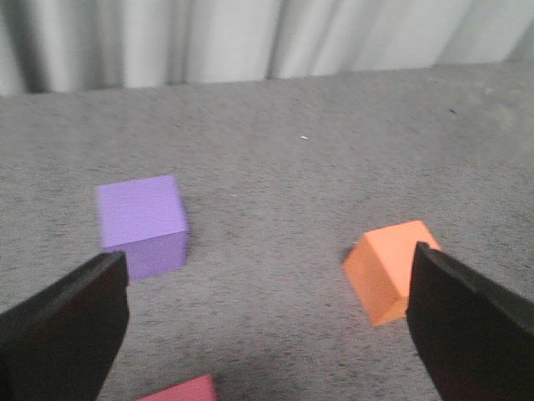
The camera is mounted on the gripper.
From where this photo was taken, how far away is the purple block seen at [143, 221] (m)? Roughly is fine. 0.32 m.
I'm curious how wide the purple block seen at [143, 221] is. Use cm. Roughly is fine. 6 cm.
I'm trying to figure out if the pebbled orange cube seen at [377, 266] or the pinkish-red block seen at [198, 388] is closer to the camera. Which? The pinkish-red block.
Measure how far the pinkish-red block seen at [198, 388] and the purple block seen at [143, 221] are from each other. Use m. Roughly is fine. 0.13 m.
